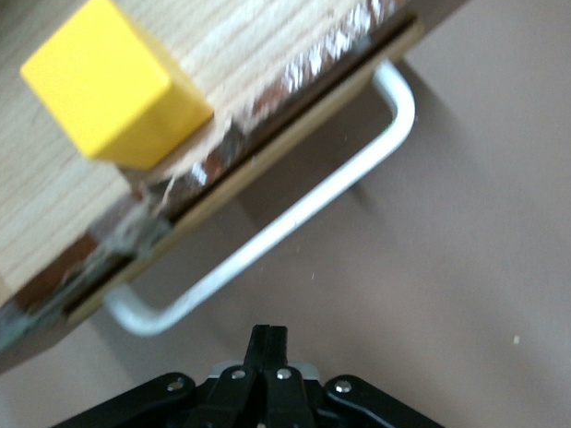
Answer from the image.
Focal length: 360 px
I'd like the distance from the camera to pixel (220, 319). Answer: 31 cm
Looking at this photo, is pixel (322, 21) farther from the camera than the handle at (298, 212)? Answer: Yep
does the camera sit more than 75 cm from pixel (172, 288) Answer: Nope
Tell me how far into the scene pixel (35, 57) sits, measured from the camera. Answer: 15 cm
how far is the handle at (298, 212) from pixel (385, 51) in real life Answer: 7 cm
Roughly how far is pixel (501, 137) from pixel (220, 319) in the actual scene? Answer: 27 cm
